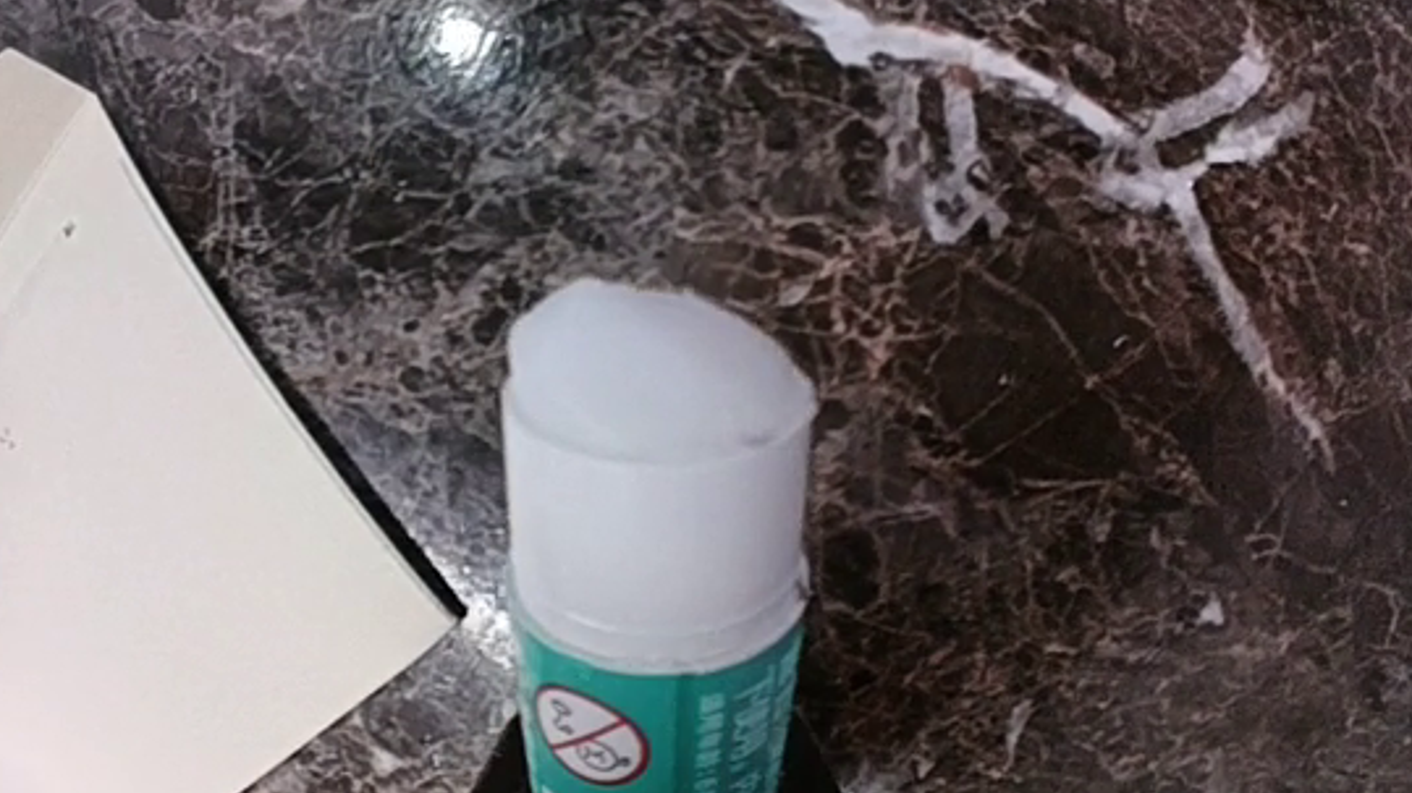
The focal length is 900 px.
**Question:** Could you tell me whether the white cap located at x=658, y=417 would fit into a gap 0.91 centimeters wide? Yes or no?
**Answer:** No

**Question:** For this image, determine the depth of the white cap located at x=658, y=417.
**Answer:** Looking through the camera, the white cap located at x=658, y=417 is about 5.4 centimeters away.

